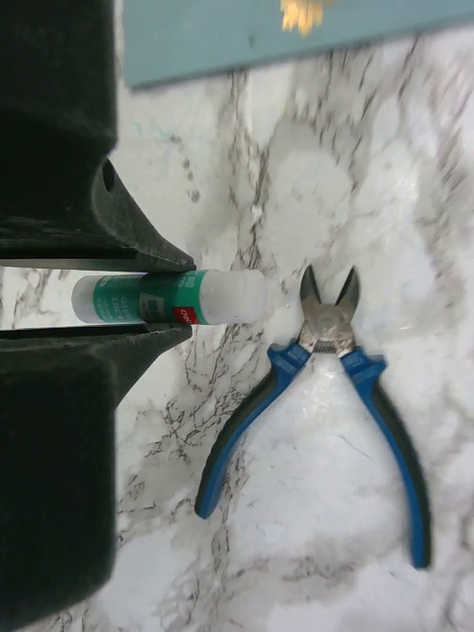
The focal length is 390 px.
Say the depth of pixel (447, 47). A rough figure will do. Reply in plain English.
Looks like 185 mm.

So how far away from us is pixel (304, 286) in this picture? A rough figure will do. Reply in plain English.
Maybe 191 mm.

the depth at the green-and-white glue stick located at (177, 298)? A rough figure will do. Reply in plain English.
The green-and-white glue stick located at (177, 298) sits about 132 mm away.

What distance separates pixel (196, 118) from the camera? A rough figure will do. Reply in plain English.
Close to 219 mm.

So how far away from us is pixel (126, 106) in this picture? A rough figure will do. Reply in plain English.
About 229 mm from the camera.

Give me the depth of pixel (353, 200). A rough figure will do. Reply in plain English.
It's roughly 199 mm from the lens.

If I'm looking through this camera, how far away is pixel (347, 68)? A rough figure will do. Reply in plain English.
197 mm or so.

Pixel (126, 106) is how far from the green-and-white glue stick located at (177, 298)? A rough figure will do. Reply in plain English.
Estimated: 162 mm.

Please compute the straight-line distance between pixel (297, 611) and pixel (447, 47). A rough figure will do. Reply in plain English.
Roughly 305 mm in a straight line.

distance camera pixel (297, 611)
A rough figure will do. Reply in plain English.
The camera is 215 mm from pixel (297, 611).

